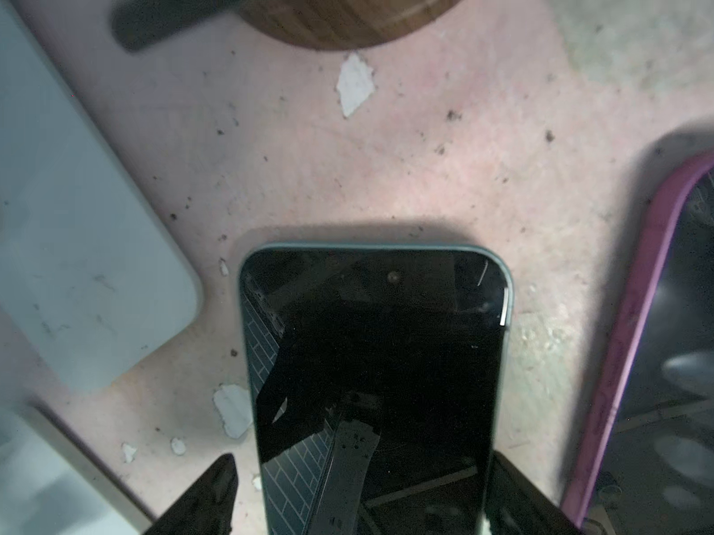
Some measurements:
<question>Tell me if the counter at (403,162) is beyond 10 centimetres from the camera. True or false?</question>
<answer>false</answer>
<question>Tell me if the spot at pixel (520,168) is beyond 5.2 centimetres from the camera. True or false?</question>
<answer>true</answer>
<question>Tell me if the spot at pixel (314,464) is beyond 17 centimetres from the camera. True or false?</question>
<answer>false</answer>
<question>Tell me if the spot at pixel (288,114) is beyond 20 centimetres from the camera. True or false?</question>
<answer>false</answer>
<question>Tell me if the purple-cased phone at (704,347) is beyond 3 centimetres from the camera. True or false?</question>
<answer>true</answer>
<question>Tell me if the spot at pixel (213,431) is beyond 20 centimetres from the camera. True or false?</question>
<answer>false</answer>
